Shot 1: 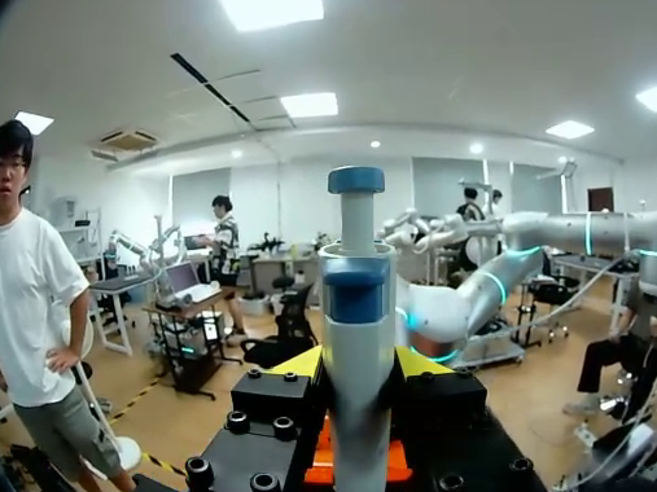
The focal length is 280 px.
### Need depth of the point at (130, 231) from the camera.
443 cm

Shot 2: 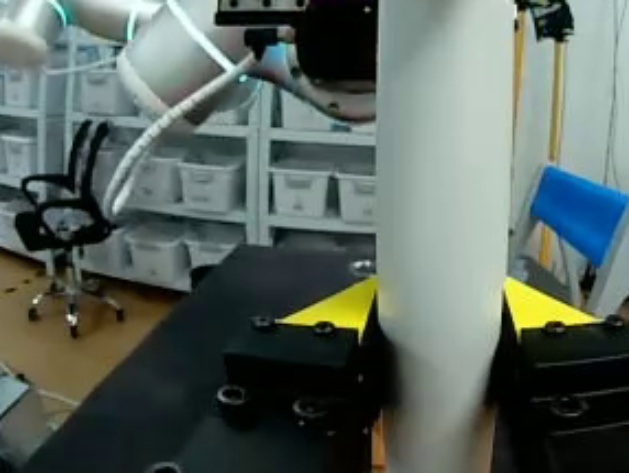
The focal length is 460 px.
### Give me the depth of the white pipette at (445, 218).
8 cm

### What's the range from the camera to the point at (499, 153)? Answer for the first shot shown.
429 cm

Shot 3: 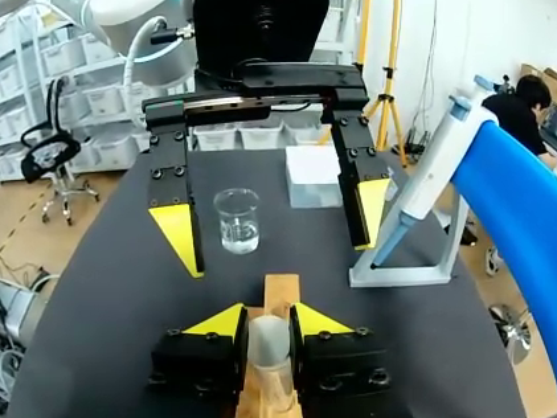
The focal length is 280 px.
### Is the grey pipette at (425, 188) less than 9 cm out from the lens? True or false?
false

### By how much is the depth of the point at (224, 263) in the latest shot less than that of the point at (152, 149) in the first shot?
322 cm

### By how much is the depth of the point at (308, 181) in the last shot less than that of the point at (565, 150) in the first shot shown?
288 cm

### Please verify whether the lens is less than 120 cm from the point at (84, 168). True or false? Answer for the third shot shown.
false

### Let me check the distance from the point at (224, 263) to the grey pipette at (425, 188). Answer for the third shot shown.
30 cm

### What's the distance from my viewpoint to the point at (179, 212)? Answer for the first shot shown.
538 cm

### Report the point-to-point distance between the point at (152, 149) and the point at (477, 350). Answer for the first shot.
508 cm

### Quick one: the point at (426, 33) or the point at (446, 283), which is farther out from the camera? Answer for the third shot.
the point at (426, 33)

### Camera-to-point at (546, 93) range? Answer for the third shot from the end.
189 cm

